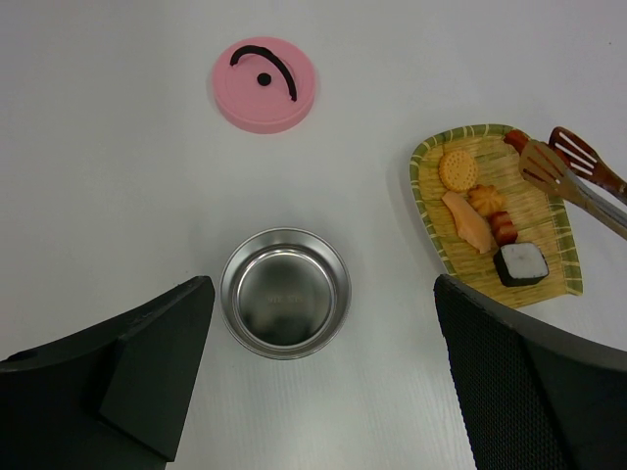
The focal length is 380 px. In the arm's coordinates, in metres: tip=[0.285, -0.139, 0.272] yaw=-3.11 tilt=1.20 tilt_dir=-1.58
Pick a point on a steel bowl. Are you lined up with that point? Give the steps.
Steel bowl: pixel (286, 281)
Spot straight below the gripper: (299, 332)
Offset right in the image ≈ -0.013 m
Offset up in the image ≈ 0.051 m
Image right, in the arm's axes = (cos(yaw), sin(yaw)) = (cos(-3.11), sin(-3.11)) = (-1.000, -0.032)
Image up, in the arm's axes = (-sin(yaw), cos(yaw)) = (0.032, -1.000)
Move = offset right · image right + offset up · image up = -0.013 · (-1.000, -0.032) + 0.051 · (0.032, -1.000) = (0.015, -0.051) m
New position = tip + move = (0.285, -0.139) + (0.015, -0.051) = (0.300, -0.190) m
Length of the move = √(0.015² + (-0.051)²) = 0.053 m
Lined up (within 0.02 m)? 0.053 ≥ 0.02, so no
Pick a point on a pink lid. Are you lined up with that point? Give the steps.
Pink lid: pixel (265, 93)
Spot straight below the gripper: (299, 332)
Offset right in the image ≈ -0.044 m
Offset up in the image ≈ 0.269 m
Image right, in the arm's axes = (cos(yaw), sin(yaw)) = (cos(-3.11), sin(-3.11)) = (-1.000, -0.032)
Image up, in the arm's axes = (-sin(yaw), cos(yaw)) = (0.032, -1.000)
Move = offset right · image right + offset up · image up = -0.044 · (-1.000, -0.032) + 0.269 · (0.032, -1.000) = (0.053, -0.268) m
New position = tip + move = (0.285, -0.139) + (0.053, -0.268) = (0.338, -0.407) m
Length of the move = √(0.053² + (-0.268)²) = 0.273 m
Lined up (within 0.02 m)? 0.273 ≥ 0.02, so no
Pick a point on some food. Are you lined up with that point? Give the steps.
Food: pixel (473, 229)
Spot straight below the gripper: (299, 332)
Offset right in the image ≈ 0.189 m
Offset up in the image ≈ 0.108 m
Image right, in the arm's axes = (cos(yaw), sin(yaw)) = (cos(-3.11), sin(-3.11)) = (-1.000, -0.032)
Image up, in the arm's axes = (-sin(yaw), cos(yaw)) = (0.032, -1.000)
Move = offset right · image right + offset up · image up = 0.189 · (-1.000, -0.032) + 0.108 · (0.032, -1.000) = (-0.186, -0.114) m
New position = tip + move = (0.285, -0.139) + (-0.186, -0.114) = (0.099, -0.253) m
Length of the move = √((-0.186)² + (-0.114)²) = 0.218 m
Lined up (within 0.02 m)? 0.218 ≥ 0.02, so no
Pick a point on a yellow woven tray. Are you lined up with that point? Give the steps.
Yellow woven tray: pixel (539, 214)
Spot straight below the gripper: (299, 332)
Offset right in the image ≈ 0.269 m
Offset up in the image ≈ 0.129 m
Image right, in the arm's axes = (cos(yaw), sin(yaw)) = (cos(-3.11), sin(-3.11)) = (-1.000, -0.032)
Image up, in the arm's axes = (-sin(yaw), cos(yaw)) = (0.032, -1.000)
Move = offset right · image right + offset up · image up = 0.269 · (-1.000, -0.032) + 0.129 · (0.032, -1.000) = (-0.265, -0.138) m
New position = tip + move = (0.285, -0.139) + (-0.265, -0.138) = (0.020, -0.277) m
Length of the move = √((-0.265)² + (-0.138)²) = 0.299 m
Lined up (within 0.02 m)? 0.299 ≥ 0.02, so no
